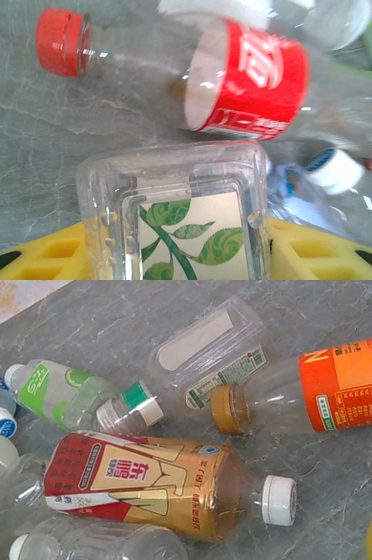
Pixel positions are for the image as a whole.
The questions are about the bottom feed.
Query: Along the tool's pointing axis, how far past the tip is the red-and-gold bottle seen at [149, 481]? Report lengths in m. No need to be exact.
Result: That'd be 0.13 m.
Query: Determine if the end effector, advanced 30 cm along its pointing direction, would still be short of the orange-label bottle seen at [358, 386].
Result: No.
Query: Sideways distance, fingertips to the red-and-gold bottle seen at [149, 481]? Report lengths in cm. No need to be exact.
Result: My estimate is 2 cm to the left.
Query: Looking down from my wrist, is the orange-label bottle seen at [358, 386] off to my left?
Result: No.
